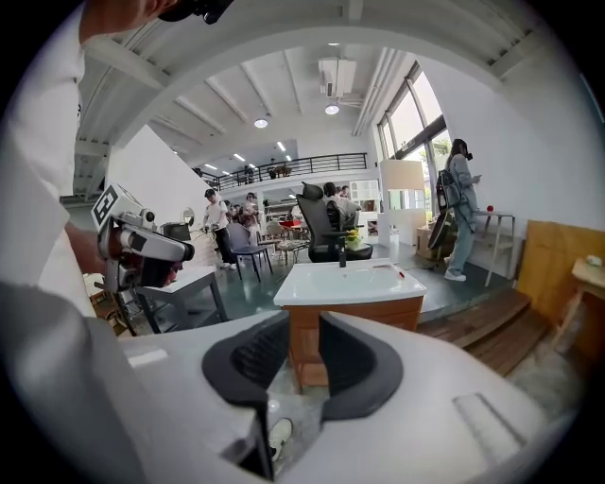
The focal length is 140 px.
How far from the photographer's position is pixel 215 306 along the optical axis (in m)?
1.038

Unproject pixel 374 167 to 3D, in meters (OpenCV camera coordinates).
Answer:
(2.895, -3.013, 5.144)

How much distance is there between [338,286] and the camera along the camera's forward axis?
615mm

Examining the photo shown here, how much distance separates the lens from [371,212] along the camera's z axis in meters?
4.732

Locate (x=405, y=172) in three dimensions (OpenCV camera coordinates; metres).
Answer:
(2.219, -1.512, 2.586)

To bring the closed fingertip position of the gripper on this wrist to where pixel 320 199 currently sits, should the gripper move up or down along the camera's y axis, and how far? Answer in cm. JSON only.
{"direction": "up", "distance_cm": 54.1}

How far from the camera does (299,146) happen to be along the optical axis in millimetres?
5794

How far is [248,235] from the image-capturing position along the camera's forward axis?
2.252 meters

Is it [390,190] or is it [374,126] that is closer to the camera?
[390,190]

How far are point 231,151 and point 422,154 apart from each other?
24.568 ft

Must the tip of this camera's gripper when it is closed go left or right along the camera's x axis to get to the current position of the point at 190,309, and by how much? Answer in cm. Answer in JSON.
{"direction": "left", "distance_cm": 97.0}

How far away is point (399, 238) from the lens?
10.945ft

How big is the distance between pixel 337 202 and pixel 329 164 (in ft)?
16.612

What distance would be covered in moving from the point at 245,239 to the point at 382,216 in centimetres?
300.1

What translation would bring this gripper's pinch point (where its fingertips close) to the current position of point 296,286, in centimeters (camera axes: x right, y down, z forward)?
(-3.0, 16.1, 54.1)

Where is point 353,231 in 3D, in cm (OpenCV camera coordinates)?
(47.4, -9.7, 134.2)

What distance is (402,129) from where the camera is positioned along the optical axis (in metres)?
3.210

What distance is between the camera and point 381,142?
15.109 feet

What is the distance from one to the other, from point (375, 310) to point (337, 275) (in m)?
0.283

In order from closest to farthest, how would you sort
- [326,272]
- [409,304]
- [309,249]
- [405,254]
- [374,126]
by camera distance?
[409,304]
[326,272]
[309,249]
[405,254]
[374,126]

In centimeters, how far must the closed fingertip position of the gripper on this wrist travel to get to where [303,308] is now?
47.4

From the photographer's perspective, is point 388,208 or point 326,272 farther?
point 388,208

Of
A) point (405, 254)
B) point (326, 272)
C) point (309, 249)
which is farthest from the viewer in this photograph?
point (405, 254)

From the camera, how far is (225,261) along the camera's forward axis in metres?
2.633

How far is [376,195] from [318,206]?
4011mm

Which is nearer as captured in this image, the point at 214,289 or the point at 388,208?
the point at 214,289

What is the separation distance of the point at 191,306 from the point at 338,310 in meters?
1.279
